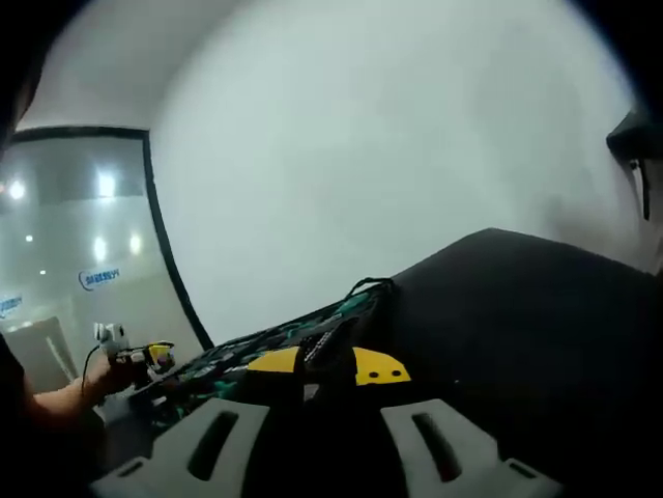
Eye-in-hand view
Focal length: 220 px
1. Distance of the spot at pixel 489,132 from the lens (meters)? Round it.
Looks like 0.39 m.
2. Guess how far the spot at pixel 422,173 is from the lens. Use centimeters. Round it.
I'd say 48 cm.
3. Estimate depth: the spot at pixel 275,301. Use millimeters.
It's roughly 721 mm from the lens.
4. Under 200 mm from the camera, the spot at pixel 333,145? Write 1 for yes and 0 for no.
0
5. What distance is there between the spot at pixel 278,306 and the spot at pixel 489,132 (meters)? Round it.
Looks like 0.84 m.
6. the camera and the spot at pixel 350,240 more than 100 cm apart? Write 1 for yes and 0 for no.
0
